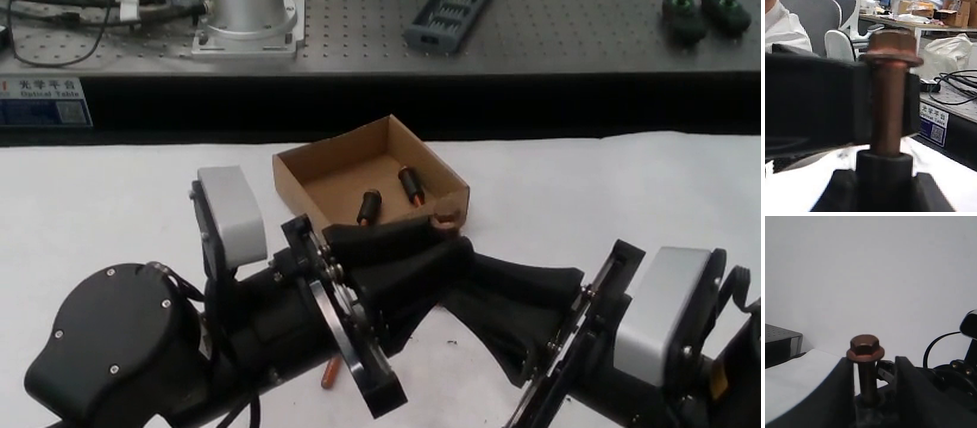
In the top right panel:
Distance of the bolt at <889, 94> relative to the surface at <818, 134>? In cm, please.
2.5 centimeters
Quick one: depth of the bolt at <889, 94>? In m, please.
0.114 meters
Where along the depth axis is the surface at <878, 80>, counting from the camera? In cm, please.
11.6 centimeters
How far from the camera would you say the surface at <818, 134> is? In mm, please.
116 millimeters
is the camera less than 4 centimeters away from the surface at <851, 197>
no
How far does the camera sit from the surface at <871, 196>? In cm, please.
10.9 centimeters
